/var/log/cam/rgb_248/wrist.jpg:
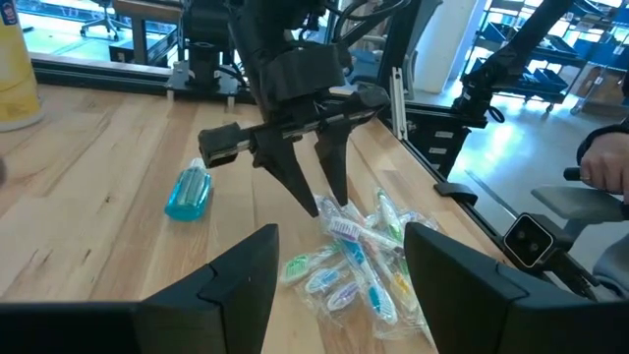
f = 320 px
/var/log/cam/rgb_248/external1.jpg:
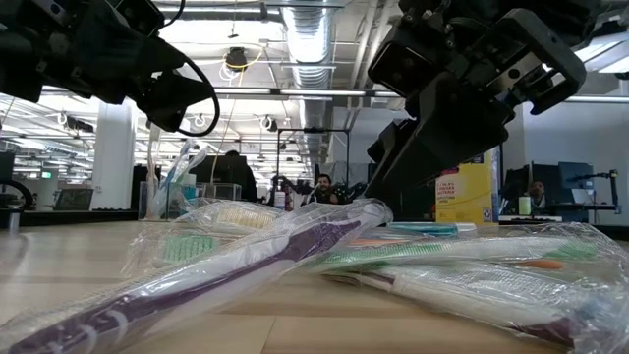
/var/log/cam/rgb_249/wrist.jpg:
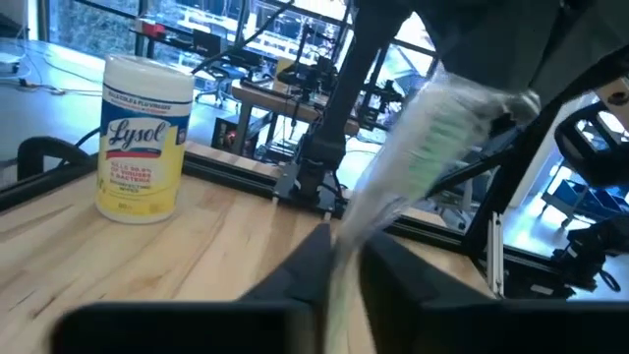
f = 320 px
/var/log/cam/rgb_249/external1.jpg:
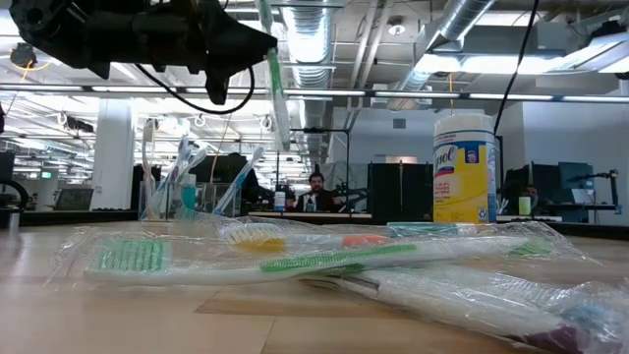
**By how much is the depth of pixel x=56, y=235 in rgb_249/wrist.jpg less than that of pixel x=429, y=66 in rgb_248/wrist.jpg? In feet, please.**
11.5

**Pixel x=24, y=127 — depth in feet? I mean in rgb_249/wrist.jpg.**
8.2

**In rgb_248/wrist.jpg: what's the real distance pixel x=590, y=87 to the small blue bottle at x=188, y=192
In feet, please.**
16.9

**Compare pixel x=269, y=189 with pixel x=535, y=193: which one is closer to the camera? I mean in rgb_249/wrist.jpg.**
pixel x=269, y=189

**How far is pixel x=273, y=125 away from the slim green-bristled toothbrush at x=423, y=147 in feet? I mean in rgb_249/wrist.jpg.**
9.6

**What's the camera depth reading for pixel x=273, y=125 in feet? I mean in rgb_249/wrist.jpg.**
9.6

